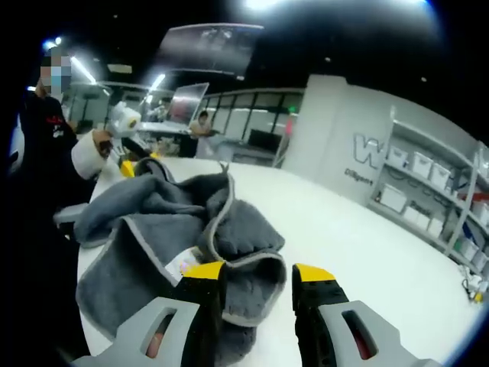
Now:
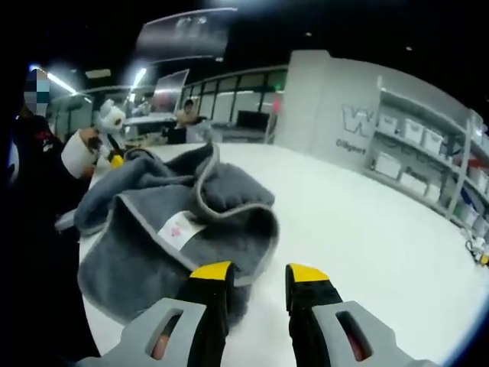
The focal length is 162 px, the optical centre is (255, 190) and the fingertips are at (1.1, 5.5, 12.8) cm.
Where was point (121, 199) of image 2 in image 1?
[126, 223]
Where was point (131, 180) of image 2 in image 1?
[138, 200]
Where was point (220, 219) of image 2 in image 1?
[230, 267]
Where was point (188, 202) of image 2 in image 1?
[198, 241]
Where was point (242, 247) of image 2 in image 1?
[248, 288]
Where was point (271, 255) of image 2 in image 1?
[276, 300]
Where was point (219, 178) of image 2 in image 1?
[232, 220]
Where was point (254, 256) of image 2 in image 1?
[259, 298]
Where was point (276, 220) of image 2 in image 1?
[284, 267]
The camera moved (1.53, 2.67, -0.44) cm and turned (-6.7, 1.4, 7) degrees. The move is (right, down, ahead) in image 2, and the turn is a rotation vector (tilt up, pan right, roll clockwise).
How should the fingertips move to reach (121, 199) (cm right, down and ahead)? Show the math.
In image 1: (126, 223)
Lens distortion: too large to triangulate
Depth ≈ 13.6 cm
Right of the camera ≈ -15.2 cm
Down from the camera ≈ 1.0 cm
Offset = (right, down, depth) − fingertips = (-15.2, 1.0, 13.6) − (1.1, 5.5, 12.8) = (-16.3, -4.5, 0.8) cm
Is that point where the fingertips would close? no
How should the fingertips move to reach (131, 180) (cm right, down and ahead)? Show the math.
In image 1: (138, 200)
Lens distortion: too large to triangulate
Depth ≈ 19.3 cm
Right of the camera ≈ -19.0 cm
Down from the camera ≈ -1.5 cm
Offset = (right, down, depth) − fingertips = (-19.0, -1.5, 19.3) − (1.1, 5.5, 12.8) = (-20.1, -7.0, 6.5) cm
Is that point where the fingertips would close? no
